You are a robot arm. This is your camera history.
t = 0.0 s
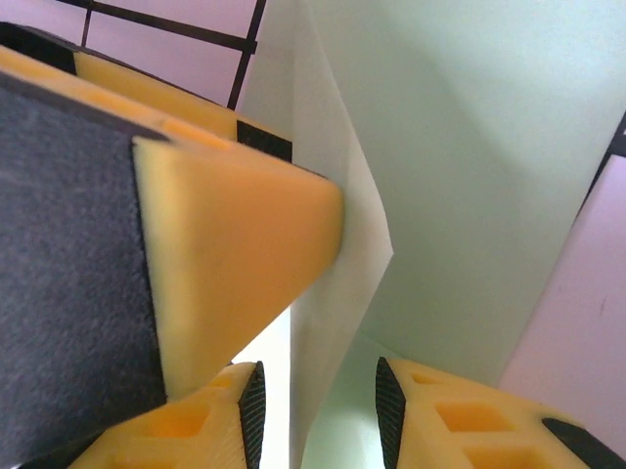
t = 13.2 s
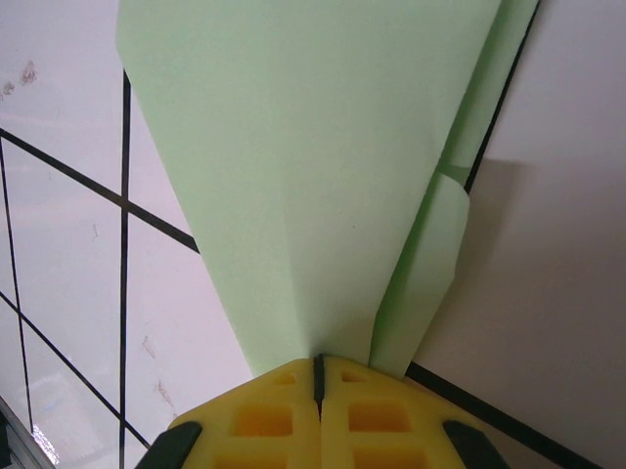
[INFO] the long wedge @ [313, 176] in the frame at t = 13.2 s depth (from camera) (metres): 0.08
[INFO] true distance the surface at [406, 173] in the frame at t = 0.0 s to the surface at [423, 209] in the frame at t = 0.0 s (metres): 0.01
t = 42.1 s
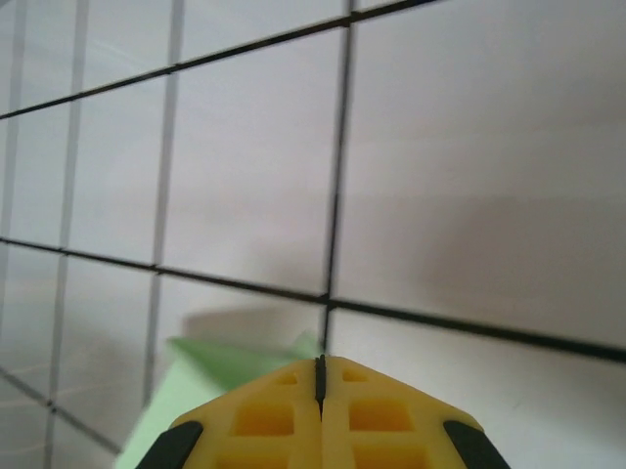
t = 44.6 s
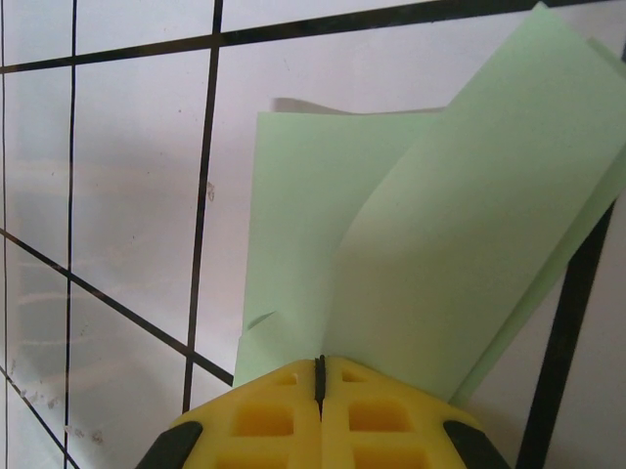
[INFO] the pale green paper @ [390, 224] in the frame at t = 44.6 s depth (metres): 0.08
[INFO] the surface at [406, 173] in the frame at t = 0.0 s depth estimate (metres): 0.10
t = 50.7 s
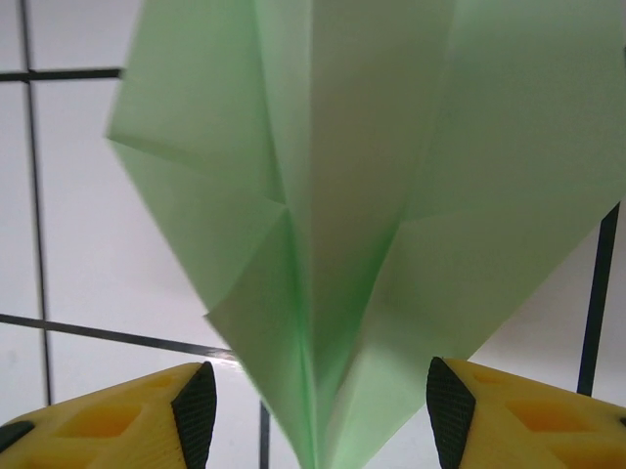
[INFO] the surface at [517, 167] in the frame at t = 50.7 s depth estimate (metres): 0.11
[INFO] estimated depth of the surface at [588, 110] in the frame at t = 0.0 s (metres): 0.08
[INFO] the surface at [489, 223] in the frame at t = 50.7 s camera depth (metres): 0.11
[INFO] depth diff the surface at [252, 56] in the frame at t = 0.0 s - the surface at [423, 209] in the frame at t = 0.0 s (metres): 0.03
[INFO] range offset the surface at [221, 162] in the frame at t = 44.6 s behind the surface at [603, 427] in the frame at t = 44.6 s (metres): 0.05
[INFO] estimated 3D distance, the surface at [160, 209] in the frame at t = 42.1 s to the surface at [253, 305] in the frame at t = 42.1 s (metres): 0.08
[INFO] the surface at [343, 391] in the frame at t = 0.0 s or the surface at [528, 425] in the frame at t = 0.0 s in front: surface at [528, 425] in the frame at t = 0.0 s
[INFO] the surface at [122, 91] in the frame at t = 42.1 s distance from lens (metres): 0.22
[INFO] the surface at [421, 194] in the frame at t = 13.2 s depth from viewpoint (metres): 0.07
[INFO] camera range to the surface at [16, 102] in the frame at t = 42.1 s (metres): 0.30
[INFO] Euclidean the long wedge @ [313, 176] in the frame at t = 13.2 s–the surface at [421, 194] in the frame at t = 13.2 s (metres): 0.02
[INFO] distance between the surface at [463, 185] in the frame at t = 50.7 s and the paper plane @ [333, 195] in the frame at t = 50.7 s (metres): 0.04
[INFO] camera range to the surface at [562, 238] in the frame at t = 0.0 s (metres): 0.08
